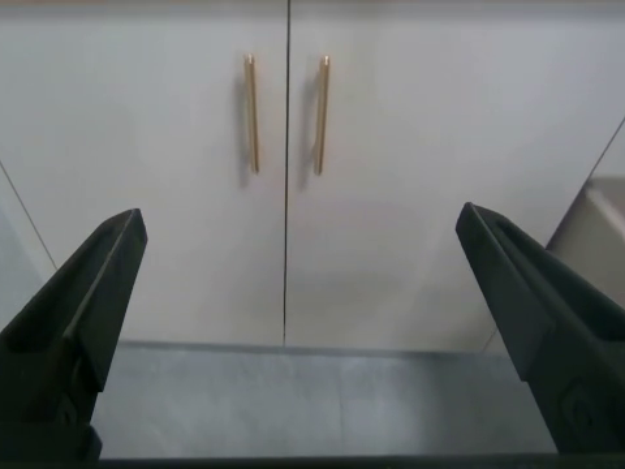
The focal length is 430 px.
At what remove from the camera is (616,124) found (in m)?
0.545

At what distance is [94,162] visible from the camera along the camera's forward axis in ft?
1.763

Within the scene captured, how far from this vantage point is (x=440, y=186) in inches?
23.46

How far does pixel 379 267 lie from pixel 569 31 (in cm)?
39.4

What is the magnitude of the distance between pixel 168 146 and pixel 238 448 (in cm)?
62.3

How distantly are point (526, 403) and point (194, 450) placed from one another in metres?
0.714

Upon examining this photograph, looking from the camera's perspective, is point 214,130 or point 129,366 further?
point 129,366

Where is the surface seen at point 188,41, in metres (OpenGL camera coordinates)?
(-0.132, 0.205, -0.438)

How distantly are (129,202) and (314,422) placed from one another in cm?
59.7

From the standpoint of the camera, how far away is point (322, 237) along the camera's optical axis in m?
0.654

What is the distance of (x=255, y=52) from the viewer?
0.452 metres

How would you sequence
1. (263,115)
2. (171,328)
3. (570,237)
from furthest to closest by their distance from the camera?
(171,328), (570,237), (263,115)

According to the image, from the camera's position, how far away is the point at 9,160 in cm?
53.1

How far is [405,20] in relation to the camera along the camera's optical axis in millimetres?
440

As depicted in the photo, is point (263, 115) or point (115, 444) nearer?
point (263, 115)

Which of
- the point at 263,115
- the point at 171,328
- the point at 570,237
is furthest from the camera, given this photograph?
the point at 171,328

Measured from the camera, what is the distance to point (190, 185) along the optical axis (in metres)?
0.572

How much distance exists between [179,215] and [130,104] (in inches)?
7.03

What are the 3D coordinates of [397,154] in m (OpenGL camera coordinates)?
(0.108, 0.103, -0.555)

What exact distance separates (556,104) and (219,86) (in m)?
0.394

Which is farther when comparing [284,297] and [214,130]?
[284,297]

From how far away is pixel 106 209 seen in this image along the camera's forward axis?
0.592 m

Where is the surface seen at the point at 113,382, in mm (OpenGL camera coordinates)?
(-440, -328, -893)
